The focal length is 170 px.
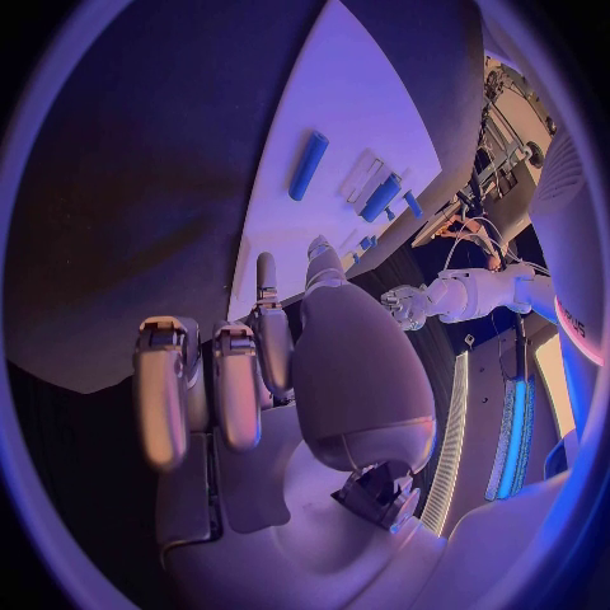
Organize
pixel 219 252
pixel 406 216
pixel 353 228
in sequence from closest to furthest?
pixel 219 252 < pixel 353 228 < pixel 406 216

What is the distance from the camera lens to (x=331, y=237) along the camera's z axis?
0.270 meters

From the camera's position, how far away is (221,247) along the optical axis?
0.529 feet

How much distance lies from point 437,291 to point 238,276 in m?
0.432

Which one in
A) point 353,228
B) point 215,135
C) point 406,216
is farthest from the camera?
point 406,216

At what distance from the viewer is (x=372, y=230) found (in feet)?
1.094

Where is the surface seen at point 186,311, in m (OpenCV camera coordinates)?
(-0.160, 0.008, 0.209)

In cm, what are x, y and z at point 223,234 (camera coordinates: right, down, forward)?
(-7.4, -5.4, 14.8)

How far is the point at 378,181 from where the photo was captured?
0.169 m

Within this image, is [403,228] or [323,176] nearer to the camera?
[323,176]

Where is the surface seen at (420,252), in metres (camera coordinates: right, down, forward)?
(1.926, -0.682, 2.333)

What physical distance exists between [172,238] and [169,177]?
0.048 m

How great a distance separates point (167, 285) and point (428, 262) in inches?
123.43

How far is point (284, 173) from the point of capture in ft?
0.414

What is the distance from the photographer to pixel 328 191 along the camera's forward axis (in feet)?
0.569

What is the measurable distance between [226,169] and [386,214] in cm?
30.2

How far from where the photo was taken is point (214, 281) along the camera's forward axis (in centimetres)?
20.0

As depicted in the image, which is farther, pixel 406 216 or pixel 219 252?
pixel 406 216

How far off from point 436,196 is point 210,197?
0.598 metres

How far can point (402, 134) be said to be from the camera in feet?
0.449

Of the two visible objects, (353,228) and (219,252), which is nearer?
(219,252)

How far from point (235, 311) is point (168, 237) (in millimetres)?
208

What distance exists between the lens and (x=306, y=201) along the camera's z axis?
171 millimetres
